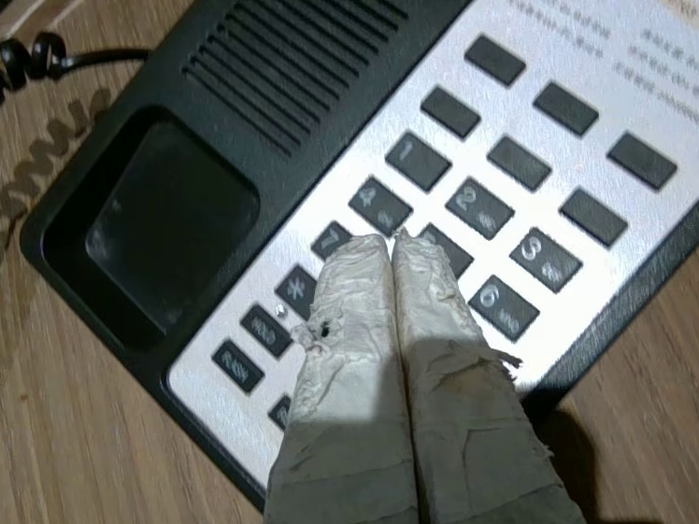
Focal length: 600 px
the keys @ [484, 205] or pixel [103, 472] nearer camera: The keys @ [484, 205].
